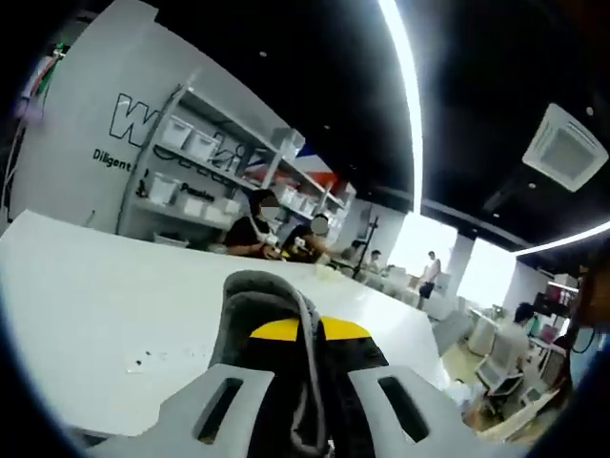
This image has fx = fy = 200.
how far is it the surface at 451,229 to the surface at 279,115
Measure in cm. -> Around 566.8cm.
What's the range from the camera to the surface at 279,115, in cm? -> 311.6cm from the camera.
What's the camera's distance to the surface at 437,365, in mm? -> It's about 558mm away.
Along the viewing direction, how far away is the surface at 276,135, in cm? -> Somewhere near 278.3cm.
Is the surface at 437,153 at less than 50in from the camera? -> No.
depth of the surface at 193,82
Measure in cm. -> Somewhere near 167.4cm.
